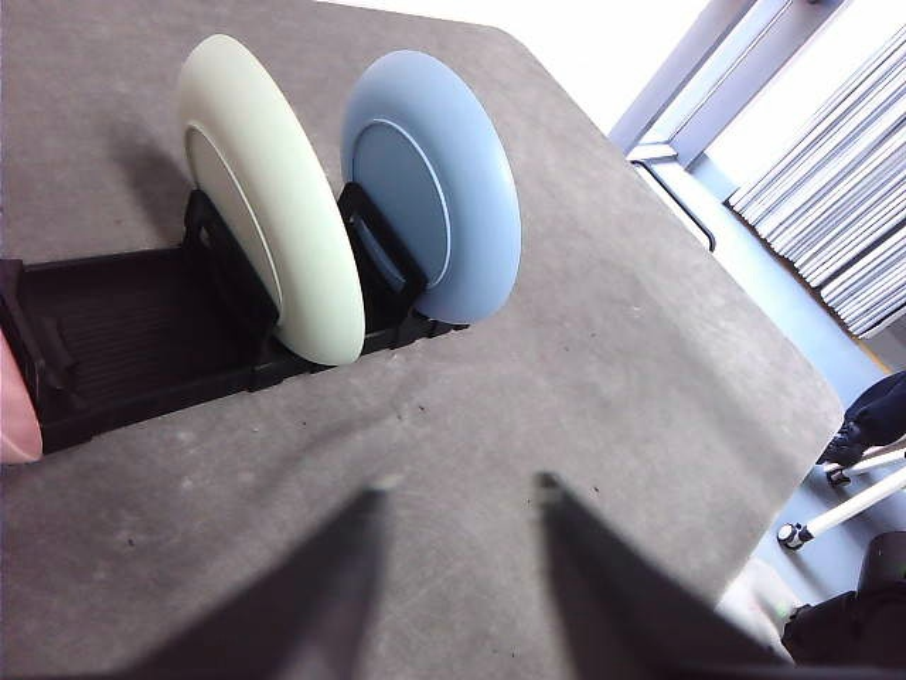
Would you say the green plate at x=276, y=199 is left or right of the gripper?
=> Left.
Estimate how much forward motion is left before the fingertips come level with the green plate. I need it in millimeters.
=> 198 millimetres.
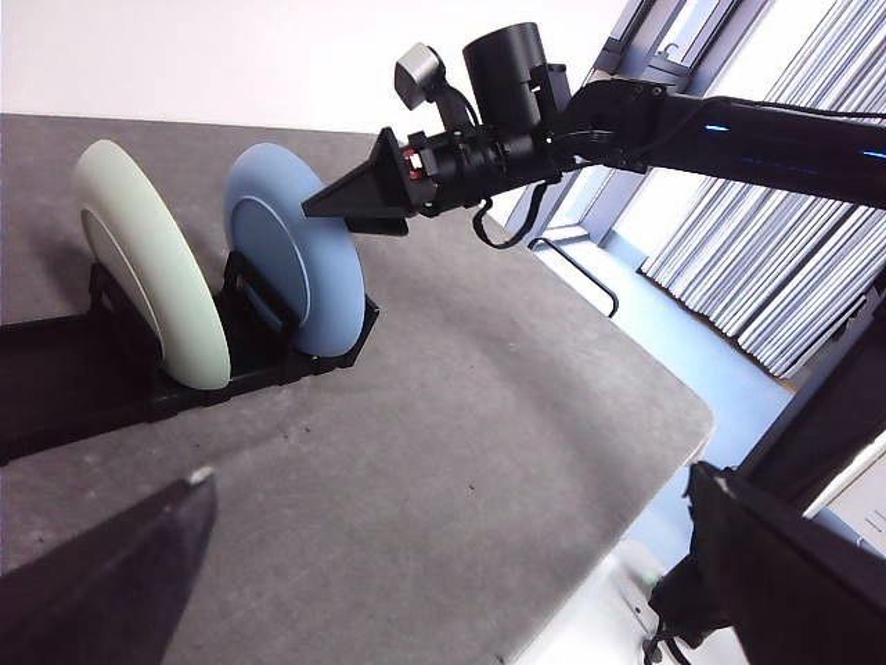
Would you say the blue plate at x=298, y=270 is left or right of the gripper?
=> Left.
Estimate how much forward motion is left before the fingertips come level with the blue plate at x=298, y=270. I need it in millimeters.
=> 393 millimetres.
